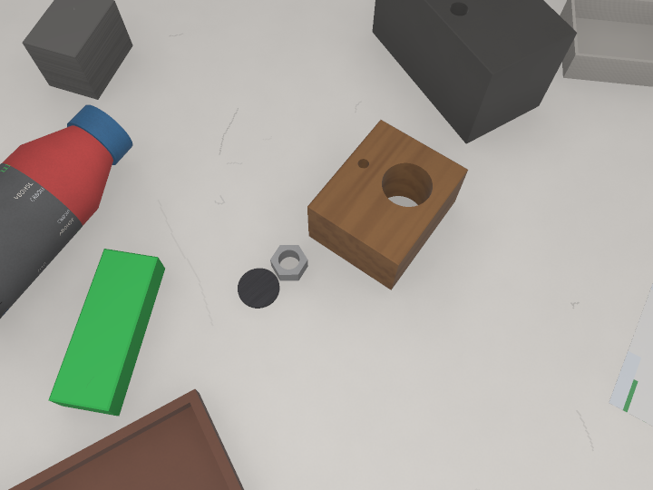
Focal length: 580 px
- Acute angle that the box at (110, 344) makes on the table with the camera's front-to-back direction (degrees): 9
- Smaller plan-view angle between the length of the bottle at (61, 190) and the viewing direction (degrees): 31
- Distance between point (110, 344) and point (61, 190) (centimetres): 7
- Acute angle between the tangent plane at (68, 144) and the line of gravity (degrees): 64
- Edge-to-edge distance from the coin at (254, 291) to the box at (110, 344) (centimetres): 4
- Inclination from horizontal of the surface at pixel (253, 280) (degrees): 0
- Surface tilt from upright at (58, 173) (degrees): 57
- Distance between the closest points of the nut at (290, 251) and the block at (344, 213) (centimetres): 1
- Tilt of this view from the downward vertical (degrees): 25
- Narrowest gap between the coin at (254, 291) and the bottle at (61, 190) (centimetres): 8
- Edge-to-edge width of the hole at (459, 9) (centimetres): 1
